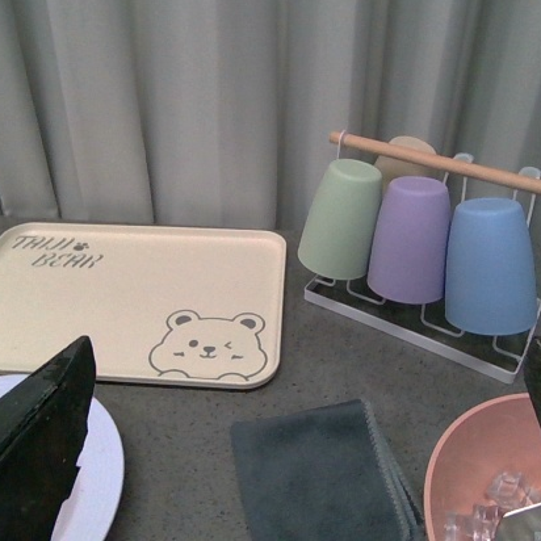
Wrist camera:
Input: I want to touch the pink bowl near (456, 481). How should I move, in my own frame?
a) 121 mm to the right, 238 mm up, 135 mm forward b) 121 mm to the right, 238 mm down, 135 mm forward c) 121 mm to the left, 238 mm up, 135 mm forward d) 121 mm to the left, 238 mm down, 135 mm forward
Output: b
Input: How do I get my jaws over to the grey cloth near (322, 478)? Need all three directions.
a) 41 mm to the right, 289 mm down, 172 mm forward b) 41 mm to the left, 289 mm up, 172 mm forward c) 41 mm to the left, 289 mm down, 172 mm forward d) 41 mm to the right, 289 mm up, 172 mm forward
Output: a
